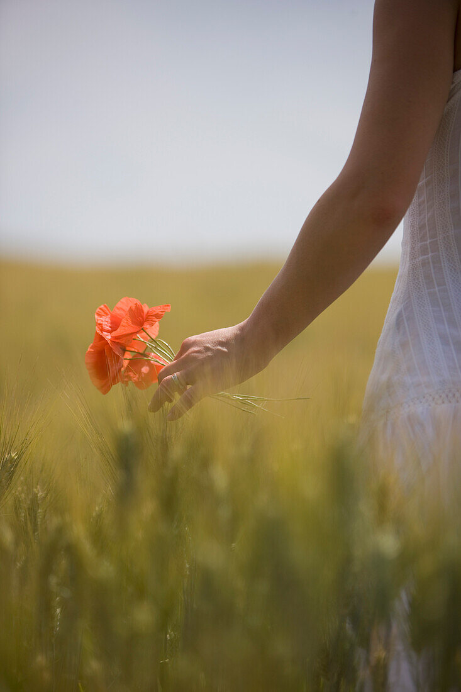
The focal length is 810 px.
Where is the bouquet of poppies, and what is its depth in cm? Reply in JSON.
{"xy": [139, 351], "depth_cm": 96.5}
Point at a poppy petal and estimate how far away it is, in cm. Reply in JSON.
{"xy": [102, 364], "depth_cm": 93.3}
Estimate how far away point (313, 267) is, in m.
0.764
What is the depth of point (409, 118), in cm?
73.0
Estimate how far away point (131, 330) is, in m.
0.922
